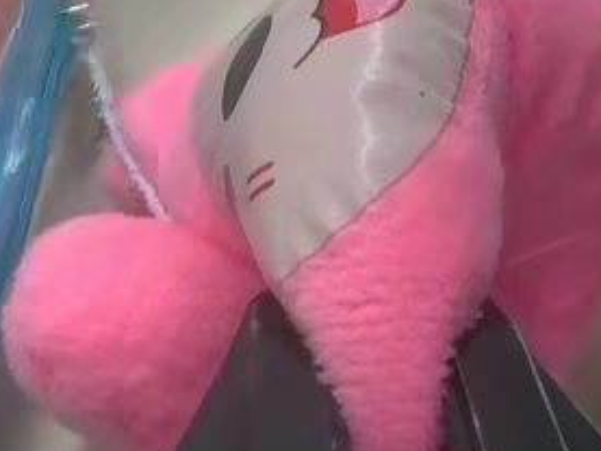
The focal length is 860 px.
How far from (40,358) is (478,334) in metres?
0.05

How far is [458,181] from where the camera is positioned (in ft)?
0.26

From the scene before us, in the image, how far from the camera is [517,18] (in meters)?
0.10

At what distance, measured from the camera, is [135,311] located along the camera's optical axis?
0.09m

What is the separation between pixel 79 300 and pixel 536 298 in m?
0.06

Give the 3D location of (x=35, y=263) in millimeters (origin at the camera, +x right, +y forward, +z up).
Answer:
(-32, 102, -5)

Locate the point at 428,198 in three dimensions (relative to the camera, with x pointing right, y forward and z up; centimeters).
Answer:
(1.1, 7.7, 0.2)

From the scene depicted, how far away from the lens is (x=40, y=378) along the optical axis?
0.316ft

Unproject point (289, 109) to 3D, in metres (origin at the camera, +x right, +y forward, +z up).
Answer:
(-0.001, 0.090, 0.012)

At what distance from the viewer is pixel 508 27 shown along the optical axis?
96 millimetres

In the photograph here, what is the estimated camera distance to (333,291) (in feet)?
0.24

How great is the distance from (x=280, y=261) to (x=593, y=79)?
0.150ft

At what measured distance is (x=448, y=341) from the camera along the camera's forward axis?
0.07 m

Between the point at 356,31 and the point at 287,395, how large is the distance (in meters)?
0.04

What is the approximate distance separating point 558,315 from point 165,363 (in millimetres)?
52

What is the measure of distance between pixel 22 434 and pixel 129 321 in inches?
1.78

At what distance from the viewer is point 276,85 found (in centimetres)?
9.4

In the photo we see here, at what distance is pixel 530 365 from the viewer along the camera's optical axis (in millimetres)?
68
